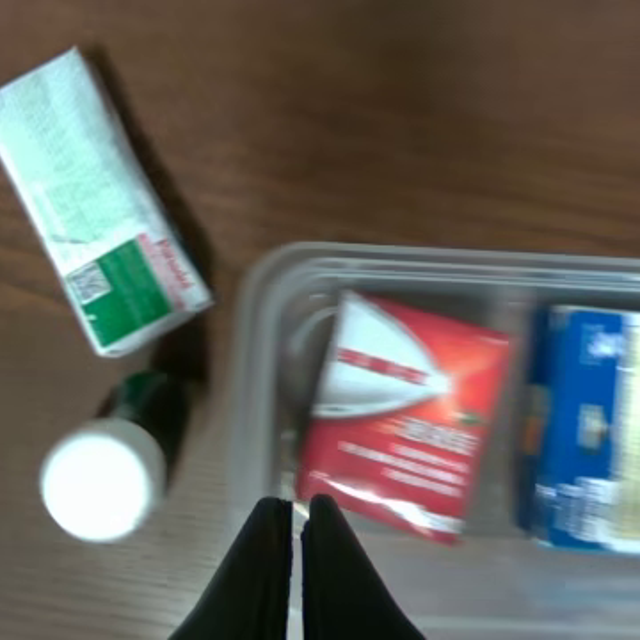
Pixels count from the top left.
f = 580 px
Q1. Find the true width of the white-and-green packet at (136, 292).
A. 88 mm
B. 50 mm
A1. B.

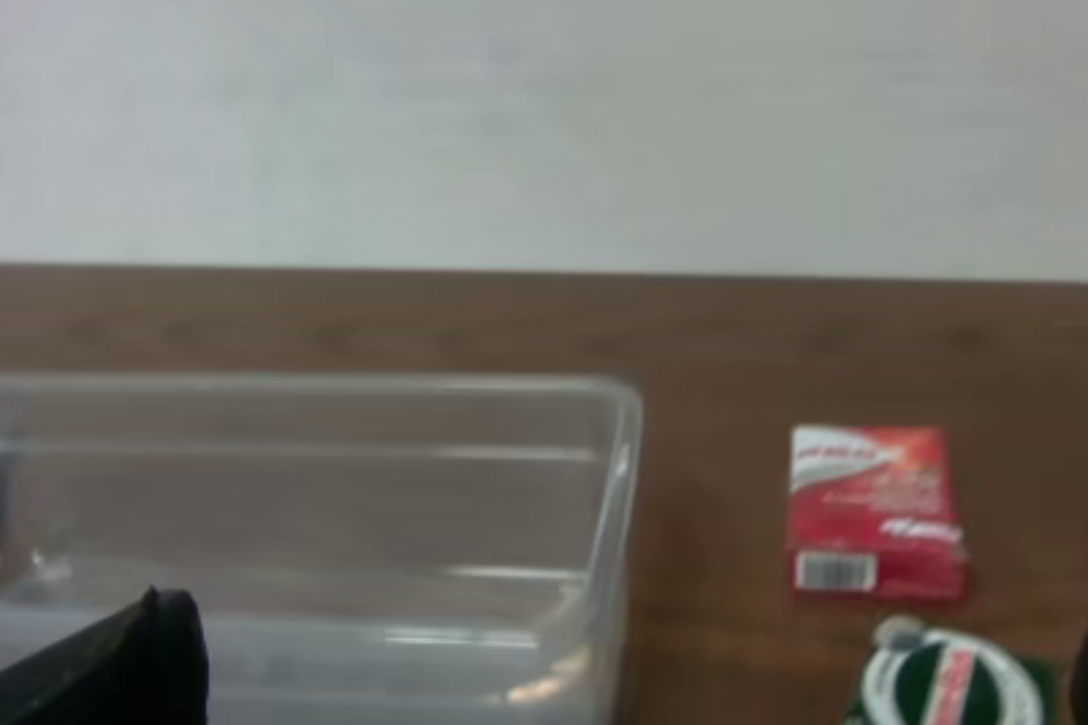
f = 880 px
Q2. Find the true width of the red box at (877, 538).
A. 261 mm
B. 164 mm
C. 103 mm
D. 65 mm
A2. D.

